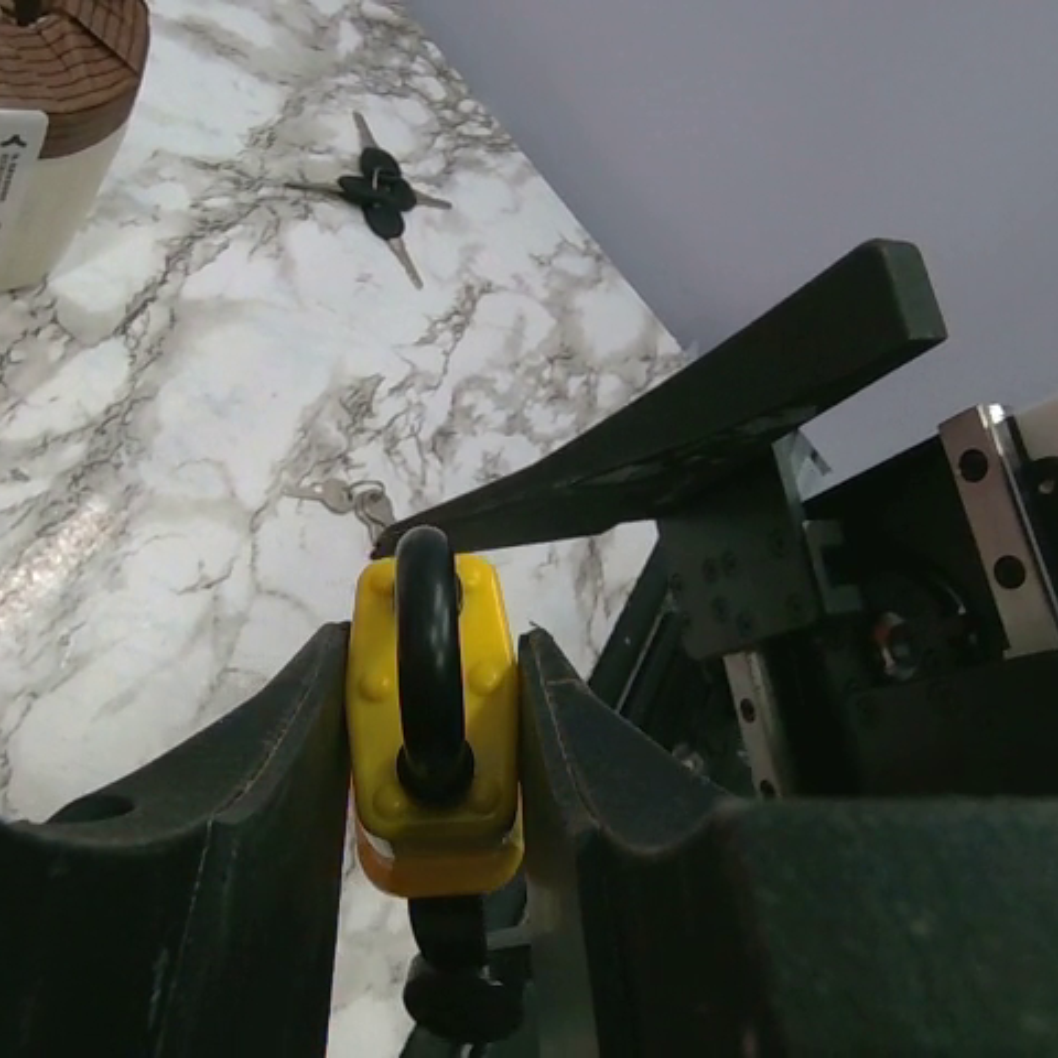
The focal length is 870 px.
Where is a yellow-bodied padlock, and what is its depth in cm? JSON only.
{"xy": [437, 748], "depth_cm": 10.9}
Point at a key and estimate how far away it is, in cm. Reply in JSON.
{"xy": [384, 219], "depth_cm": 53.9}
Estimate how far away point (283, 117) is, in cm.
52.1
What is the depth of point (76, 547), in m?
0.347
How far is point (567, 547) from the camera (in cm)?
53.5
